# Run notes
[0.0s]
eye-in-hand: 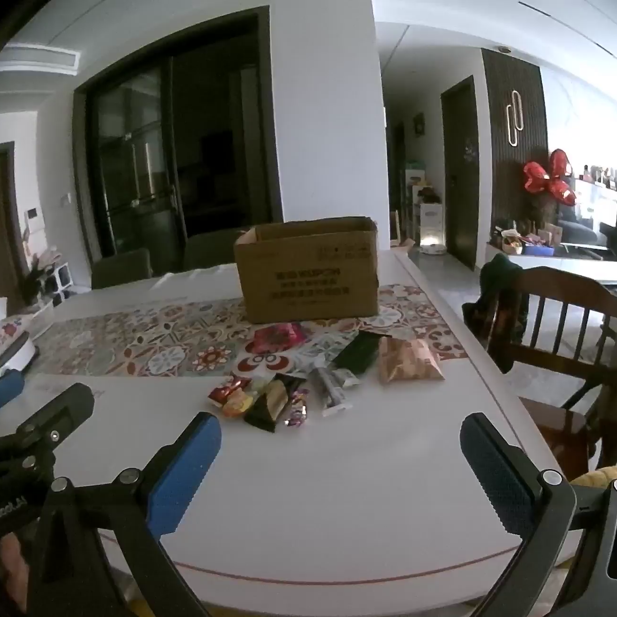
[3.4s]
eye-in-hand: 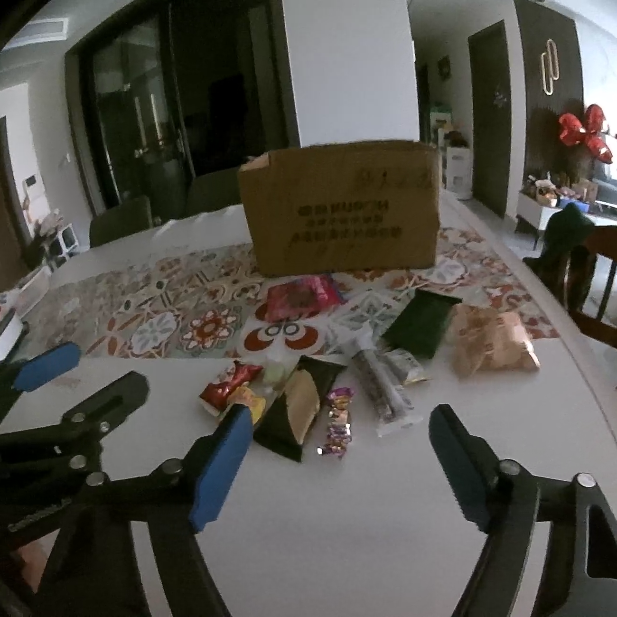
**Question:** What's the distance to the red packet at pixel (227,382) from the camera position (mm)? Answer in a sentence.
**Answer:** The camera is separated from the red packet at pixel (227,382) by 219 mm.

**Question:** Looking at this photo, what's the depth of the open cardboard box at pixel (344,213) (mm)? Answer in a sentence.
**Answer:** The camera sees the open cardboard box at pixel (344,213) at a depth of 313 mm.

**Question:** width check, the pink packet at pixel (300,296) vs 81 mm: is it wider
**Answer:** nope

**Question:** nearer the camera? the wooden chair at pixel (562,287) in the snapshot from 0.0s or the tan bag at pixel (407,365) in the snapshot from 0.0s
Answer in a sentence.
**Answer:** Of the wooden chair at pixel (562,287) in the snapshot from 0.0s and the tan bag at pixel (407,365) in the snapshot from 0.0s, nearest the camera position is the tan bag.

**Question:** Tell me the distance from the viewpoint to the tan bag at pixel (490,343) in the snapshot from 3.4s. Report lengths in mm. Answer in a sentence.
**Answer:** The camera sees the tan bag at pixel (490,343) in the snapshot from 3.4s at a depth of 207 mm.

